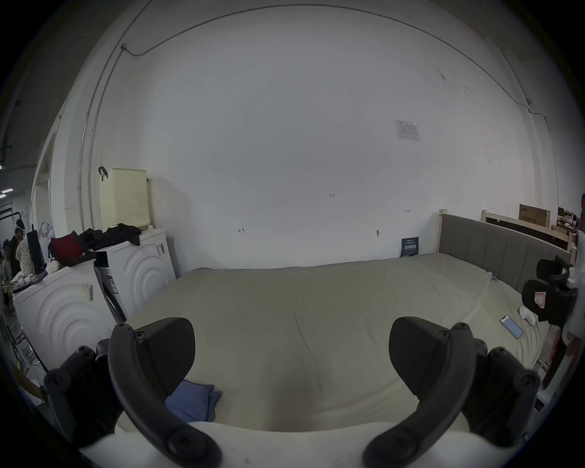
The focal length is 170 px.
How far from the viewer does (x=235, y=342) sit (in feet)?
1.641

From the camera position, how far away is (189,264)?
1259mm

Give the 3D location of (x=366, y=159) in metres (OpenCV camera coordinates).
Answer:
(0.510, -0.520, 1.052)

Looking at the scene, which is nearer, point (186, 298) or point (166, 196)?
point (186, 298)

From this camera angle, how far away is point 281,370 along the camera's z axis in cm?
39.1

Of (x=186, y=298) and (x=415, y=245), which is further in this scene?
(x=415, y=245)

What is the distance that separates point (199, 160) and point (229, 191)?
35.5 cm

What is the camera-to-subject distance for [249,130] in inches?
40.56

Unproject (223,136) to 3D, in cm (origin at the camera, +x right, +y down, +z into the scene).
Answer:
(-48.8, -69.9, 103.8)

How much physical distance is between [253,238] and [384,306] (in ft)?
3.009

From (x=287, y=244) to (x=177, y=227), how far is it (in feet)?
2.948

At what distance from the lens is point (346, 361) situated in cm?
40.2

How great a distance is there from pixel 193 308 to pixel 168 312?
0.134 meters

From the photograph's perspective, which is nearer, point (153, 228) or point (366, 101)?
point (366, 101)

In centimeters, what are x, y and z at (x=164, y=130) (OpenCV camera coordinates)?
(-107.1, -87.2, 101.4)

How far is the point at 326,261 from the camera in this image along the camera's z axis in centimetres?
121.3

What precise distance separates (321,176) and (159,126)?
1448 millimetres

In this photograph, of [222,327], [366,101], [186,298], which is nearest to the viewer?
[222,327]

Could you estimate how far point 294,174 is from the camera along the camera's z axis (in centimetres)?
109.2

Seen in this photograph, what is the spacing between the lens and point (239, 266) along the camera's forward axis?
124.0 cm

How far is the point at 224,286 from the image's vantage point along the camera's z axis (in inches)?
35.38

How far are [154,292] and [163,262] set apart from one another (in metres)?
0.234

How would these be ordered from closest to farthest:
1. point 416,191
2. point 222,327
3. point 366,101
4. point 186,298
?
point 222,327 → point 186,298 → point 366,101 → point 416,191
